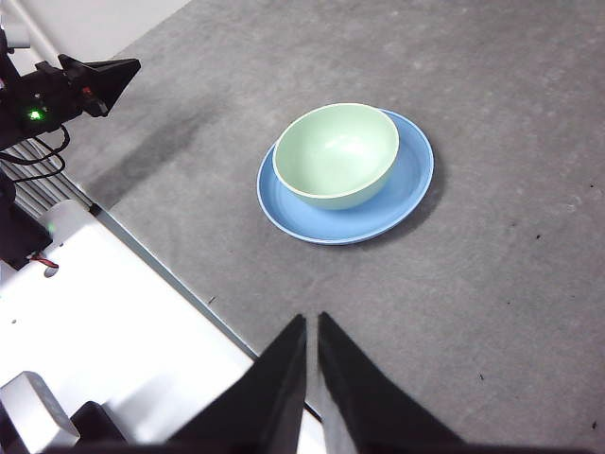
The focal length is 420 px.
Of the two, pixel (76, 270) and pixel (208, 330), which is closest to the camera? Pixel (208, 330)
Of the two, pixel (182, 358) and pixel (357, 149), which is closest to the camera? Pixel (182, 358)
Of the two, pixel (376, 237) and pixel (405, 54), which is closest to the camera? Pixel (376, 237)
